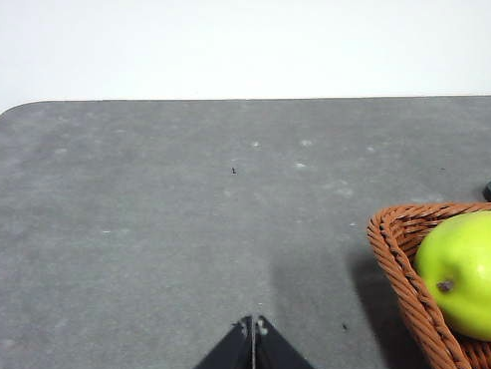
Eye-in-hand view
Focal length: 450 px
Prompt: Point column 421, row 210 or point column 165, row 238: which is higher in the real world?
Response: Point column 421, row 210

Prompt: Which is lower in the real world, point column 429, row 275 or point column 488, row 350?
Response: Point column 488, row 350

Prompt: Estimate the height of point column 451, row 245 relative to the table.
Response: 3 in

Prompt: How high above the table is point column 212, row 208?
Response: 0 in

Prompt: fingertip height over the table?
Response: 5 in

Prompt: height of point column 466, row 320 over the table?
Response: 2 in

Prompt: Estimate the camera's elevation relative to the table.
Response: 8 in

